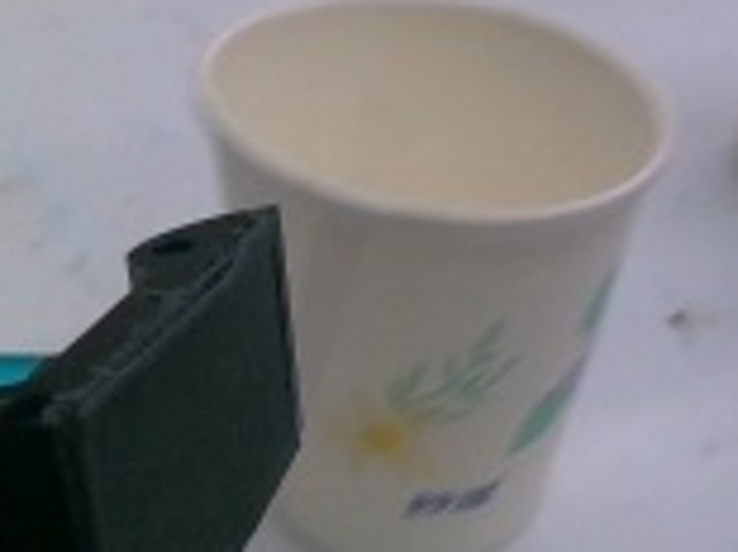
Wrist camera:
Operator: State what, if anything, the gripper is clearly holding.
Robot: Nothing can be clearly seen held by the gripper, though its dark finger is right beside or against the cup.
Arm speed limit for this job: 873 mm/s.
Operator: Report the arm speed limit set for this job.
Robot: The arm speed limit is 873 mm/s.
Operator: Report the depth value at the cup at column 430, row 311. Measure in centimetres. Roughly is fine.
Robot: 15 cm.
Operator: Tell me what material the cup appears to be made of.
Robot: It looks like it is made of paper.
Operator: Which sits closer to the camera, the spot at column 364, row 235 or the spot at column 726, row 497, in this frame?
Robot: The spot at column 364, row 235.
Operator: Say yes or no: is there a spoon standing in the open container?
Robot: No, there isn't.
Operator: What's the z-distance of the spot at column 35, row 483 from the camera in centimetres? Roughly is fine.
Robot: 7 cm.
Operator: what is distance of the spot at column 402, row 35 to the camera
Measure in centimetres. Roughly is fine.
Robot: 18 cm.
